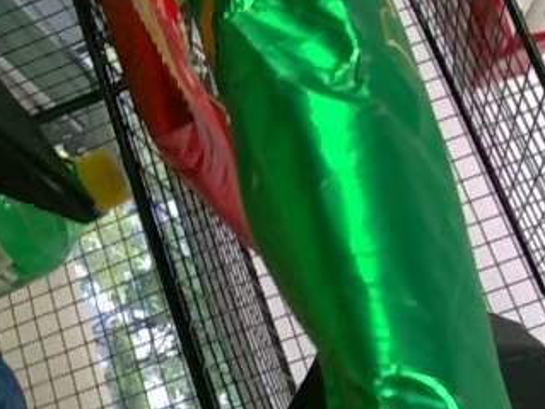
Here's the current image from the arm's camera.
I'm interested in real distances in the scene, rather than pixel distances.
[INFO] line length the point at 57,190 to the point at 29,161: 9 mm
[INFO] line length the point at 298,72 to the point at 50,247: 323 mm
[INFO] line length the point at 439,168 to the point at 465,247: 8 mm
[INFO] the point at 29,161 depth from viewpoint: 122 mm
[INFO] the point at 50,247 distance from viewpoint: 357 mm
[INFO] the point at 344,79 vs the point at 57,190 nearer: The point at 344,79
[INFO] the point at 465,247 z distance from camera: 61 mm
